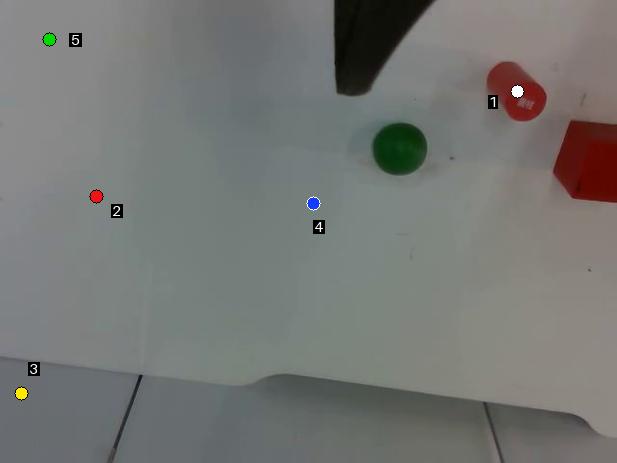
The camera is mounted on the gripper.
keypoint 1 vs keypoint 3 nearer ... keypoint 1
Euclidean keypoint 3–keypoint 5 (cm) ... 37
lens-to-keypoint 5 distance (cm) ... 47
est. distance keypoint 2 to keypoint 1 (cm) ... 37
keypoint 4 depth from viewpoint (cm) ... 54
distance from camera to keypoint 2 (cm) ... 55
